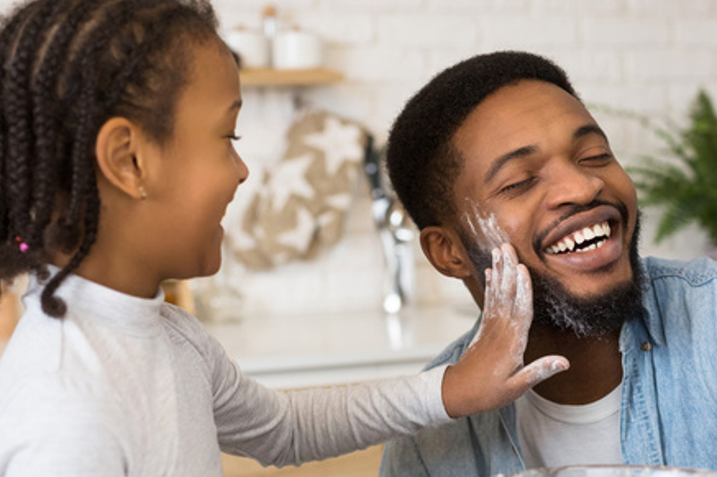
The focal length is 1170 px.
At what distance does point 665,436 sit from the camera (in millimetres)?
1346

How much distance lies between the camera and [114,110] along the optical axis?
105 centimetres

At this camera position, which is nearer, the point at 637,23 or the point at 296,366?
the point at 296,366

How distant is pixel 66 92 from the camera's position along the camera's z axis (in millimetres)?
1037

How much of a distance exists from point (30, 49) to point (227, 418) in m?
0.45

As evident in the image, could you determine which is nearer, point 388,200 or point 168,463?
point 168,463

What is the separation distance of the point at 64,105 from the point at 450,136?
592 mm

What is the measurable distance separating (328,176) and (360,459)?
0.79 m

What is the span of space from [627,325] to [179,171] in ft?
1.94

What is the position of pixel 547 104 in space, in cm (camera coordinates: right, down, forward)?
(23, -16, 144)

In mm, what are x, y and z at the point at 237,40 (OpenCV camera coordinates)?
(-274, -448, 2680)

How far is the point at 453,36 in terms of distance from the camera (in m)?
2.97

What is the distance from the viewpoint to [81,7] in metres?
1.06

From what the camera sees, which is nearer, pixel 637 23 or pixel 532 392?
pixel 532 392

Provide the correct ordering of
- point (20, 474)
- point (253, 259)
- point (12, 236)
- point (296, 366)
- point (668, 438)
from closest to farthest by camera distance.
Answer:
point (20, 474), point (12, 236), point (668, 438), point (296, 366), point (253, 259)

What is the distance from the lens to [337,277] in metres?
2.92

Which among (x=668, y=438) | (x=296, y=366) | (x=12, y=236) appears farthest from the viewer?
(x=296, y=366)

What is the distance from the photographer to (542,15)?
3048 mm

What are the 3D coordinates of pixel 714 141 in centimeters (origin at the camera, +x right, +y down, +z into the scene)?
(88, -24, 288)

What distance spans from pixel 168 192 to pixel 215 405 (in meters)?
0.26

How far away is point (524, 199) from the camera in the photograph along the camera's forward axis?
1.41 metres

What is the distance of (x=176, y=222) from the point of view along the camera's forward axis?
1.09 metres

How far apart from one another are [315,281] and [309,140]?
350 mm
